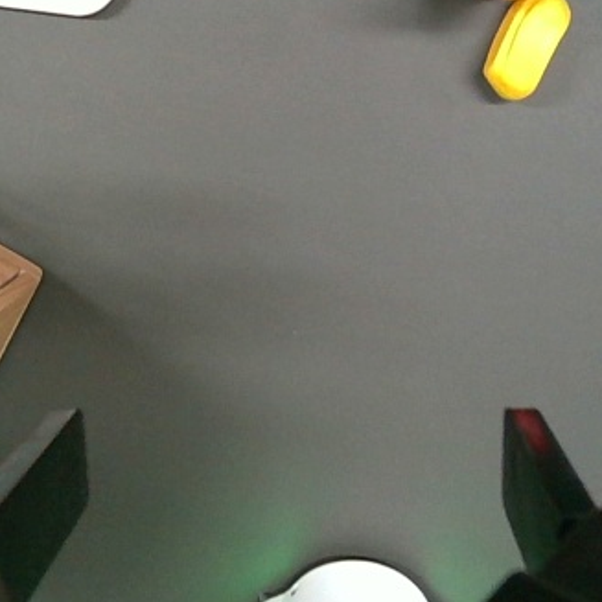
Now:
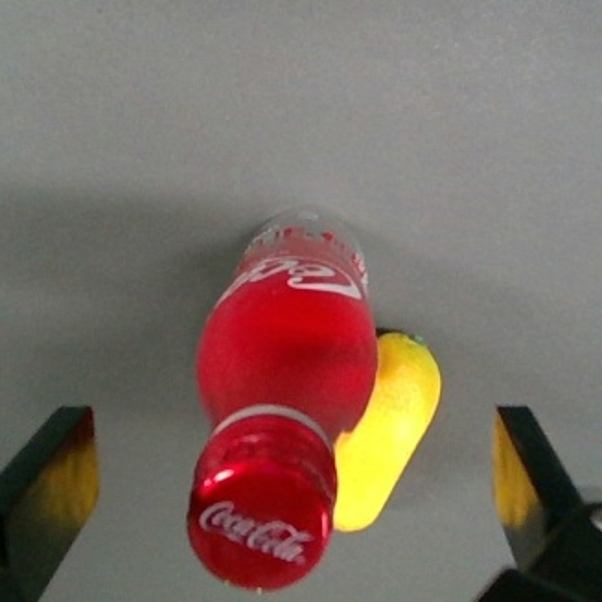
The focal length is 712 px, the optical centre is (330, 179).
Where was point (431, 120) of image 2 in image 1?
out of view
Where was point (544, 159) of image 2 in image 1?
out of view
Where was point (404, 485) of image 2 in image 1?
[540, 94]
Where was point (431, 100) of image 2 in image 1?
out of view
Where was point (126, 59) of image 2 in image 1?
out of view
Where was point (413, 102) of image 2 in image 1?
out of view
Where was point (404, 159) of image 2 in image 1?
out of view
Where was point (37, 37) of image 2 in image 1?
out of view
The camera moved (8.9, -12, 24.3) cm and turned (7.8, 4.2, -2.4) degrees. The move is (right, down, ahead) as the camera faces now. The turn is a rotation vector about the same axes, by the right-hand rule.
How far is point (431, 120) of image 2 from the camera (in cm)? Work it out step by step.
In image 1: out of view, so can't triangulate
Estimated depth ≈ 29.4 cm
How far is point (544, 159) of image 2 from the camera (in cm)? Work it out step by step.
In image 1: out of view, so can't triangulate
Estimated depth ≈ 29.6 cm
